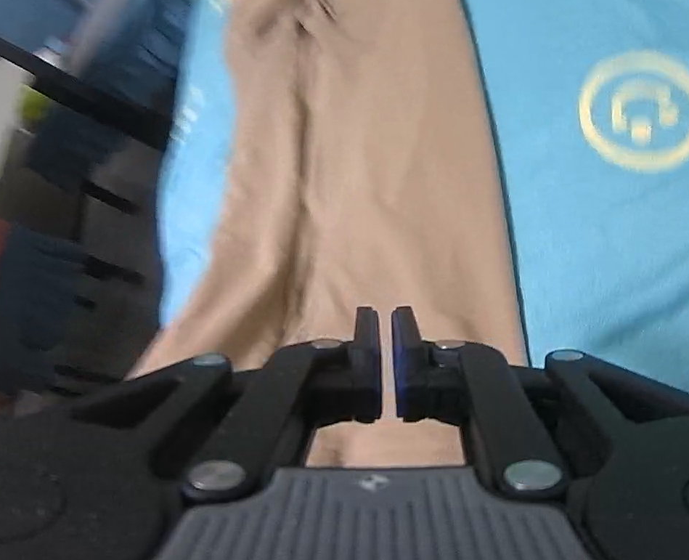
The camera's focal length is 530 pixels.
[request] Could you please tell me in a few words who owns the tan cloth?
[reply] Sorry, the photo can't show that.
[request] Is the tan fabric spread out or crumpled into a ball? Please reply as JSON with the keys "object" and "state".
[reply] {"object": "tan fabric", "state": "spread out"}
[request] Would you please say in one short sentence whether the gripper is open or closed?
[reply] The gripper is almost closed, with only a narrow gap between its fingertips.
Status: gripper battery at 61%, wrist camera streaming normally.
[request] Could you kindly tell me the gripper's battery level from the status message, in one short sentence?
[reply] The gripper's battery is at 61%.
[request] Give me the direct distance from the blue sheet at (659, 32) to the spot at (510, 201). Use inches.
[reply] ~6in.
